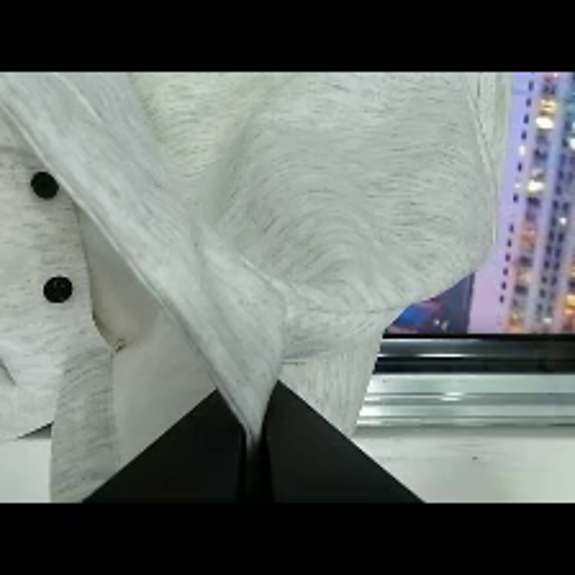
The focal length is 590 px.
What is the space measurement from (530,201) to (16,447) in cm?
39.2

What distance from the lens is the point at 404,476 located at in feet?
1.413

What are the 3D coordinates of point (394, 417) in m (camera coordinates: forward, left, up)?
(0.417, -0.102, -0.070)

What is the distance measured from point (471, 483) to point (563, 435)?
0.238ft

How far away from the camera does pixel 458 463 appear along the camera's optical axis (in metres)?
0.427

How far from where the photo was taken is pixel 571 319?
1.294 feet

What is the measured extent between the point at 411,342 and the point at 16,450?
0.971 feet

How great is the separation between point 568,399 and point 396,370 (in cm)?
12.2

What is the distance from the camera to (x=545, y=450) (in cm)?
42.2

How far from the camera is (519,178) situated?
365mm

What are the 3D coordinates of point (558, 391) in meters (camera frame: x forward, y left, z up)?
(0.409, -0.214, -0.050)

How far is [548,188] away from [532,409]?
153 millimetres

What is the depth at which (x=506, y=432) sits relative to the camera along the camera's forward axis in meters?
0.419

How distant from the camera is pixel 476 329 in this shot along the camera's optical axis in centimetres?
40.0

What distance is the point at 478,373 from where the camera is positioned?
1.336 ft

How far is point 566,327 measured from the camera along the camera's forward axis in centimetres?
39.6

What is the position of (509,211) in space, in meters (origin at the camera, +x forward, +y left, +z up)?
(0.372, -0.164, 0.068)

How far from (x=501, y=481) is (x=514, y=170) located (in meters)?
0.221
